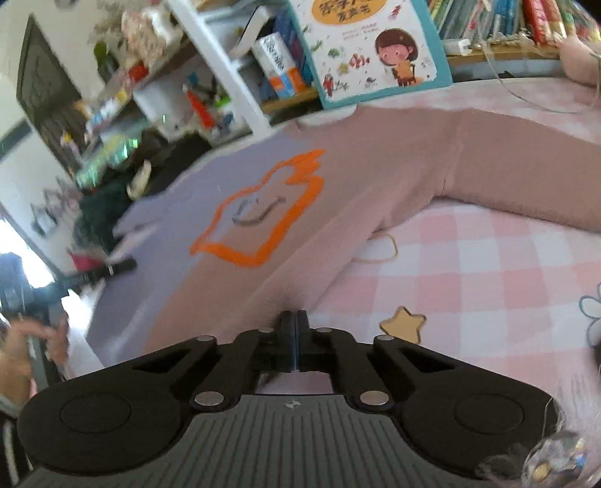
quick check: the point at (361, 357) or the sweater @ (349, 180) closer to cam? point at (361, 357)
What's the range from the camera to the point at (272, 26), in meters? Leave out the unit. 0.461
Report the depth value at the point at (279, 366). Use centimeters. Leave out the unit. 9.1
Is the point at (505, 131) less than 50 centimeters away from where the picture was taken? yes
